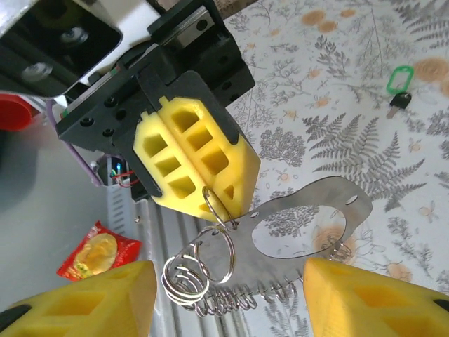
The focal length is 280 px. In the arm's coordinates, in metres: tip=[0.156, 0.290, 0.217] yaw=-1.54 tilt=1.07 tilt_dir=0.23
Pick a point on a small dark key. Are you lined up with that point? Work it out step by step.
Small dark key: at (400, 102)
Spot straight below the gripper: (304, 322)
Offset right in the picture: about 0.151 m
Offset up in the picture: about 0.221 m
Picture right, in the arm's axes = (cos(yaw), sin(yaw)) = (cos(-1.54), sin(-1.54)) = (0.031, -1.000)
Picture up, in the arm's axes = (-sin(yaw), cos(yaw)) = (1.000, 0.031)
Move = offset right * picture right + offset up * picture up = 0.151 * (0.031, -1.000) + 0.221 * (1.000, 0.031) = (0.226, -0.144) m
Target = tip + move = (0.156, 0.290) + (0.226, -0.144) = (0.382, 0.146) m
Length of the move = sqrt(0.226^2 + (-0.144)^2) = 0.268 m
Lined up (within 0.02 m)? 0.268 >= 0.02, so no
